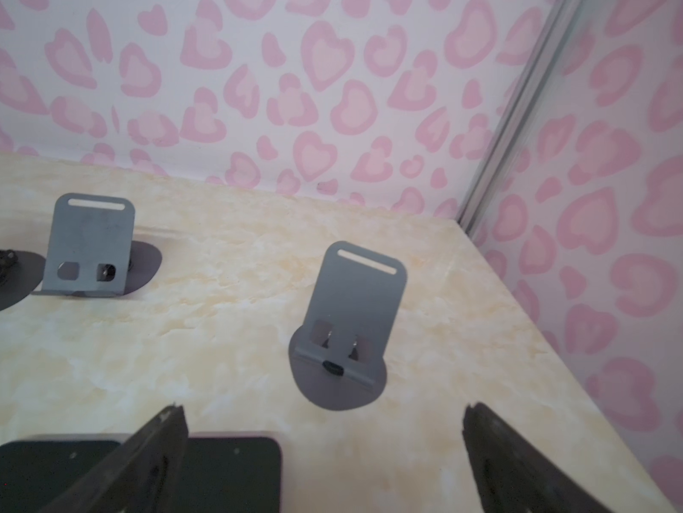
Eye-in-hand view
### Now find how far the spot at x=197, y=458 is from the empty grey stand located at x=352, y=319. Use a full sentence.
The distance from the empty grey stand located at x=352, y=319 to the spot at x=197, y=458 is 0.119 m.

### Could you estimate how far the empty grey stand located at x=352, y=319 is from the camera? Use a full sentence.
The distance between the camera and the empty grey stand located at x=352, y=319 comes out to 0.195 m.

### Looking at this photo, what's the depth of the spot at x=481, y=374? Use a full sentence.
The depth at the spot at x=481, y=374 is 0.271 m.

### Which has the larger distance to the camera, the spot at x=197, y=458 or the spot at x=420, y=328? Use a full sentence.
In terms of distance to the camera, between the spot at x=197, y=458 and the spot at x=420, y=328 the larger belongs to the spot at x=420, y=328.

### Pick the nearer of the spot at x=372, y=426 and the spot at x=0, y=213. Use a full sentence.
From the camera's viewpoint, the closer of the spot at x=372, y=426 and the spot at x=0, y=213 is the spot at x=372, y=426.

### which of the spot at x=426, y=194 and the spot at x=330, y=130 does the camera see from farther away
Use a full sentence.
Out of the spot at x=426, y=194 and the spot at x=330, y=130, the one further from the camera is the spot at x=426, y=194.

### Report the point-to-point distance between the spot at x=372, y=426 and the spot at x=481, y=374. Reply in plain English.
Straight-line distance, the spot at x=372, y=426 to the spot at x=481, y=374: 0.122 m.

